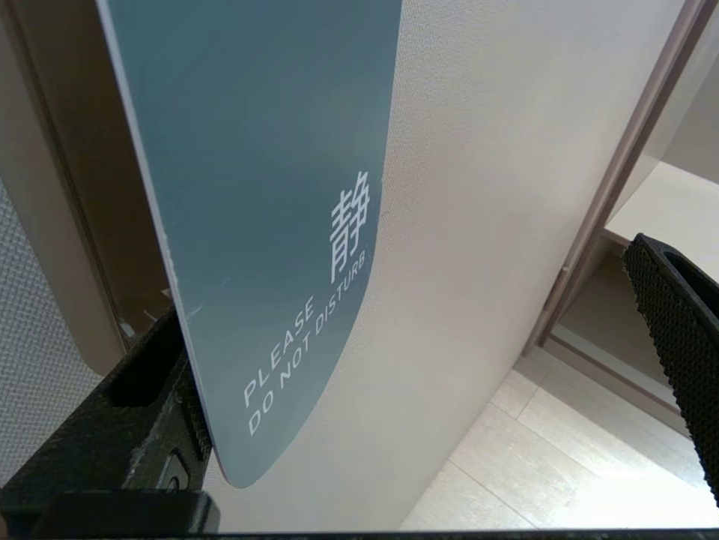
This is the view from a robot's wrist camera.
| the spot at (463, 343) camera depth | 597 millimetres. |
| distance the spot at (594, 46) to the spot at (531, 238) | 247 millimetres. |
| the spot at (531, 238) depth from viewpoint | 626 millimetres. |
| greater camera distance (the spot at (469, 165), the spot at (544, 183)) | The spot at (544, 183). |
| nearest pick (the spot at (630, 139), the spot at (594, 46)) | The spot at (594, 46). |
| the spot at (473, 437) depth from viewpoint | 1049 millimetres. |
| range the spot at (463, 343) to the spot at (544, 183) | 213 millimetres. |
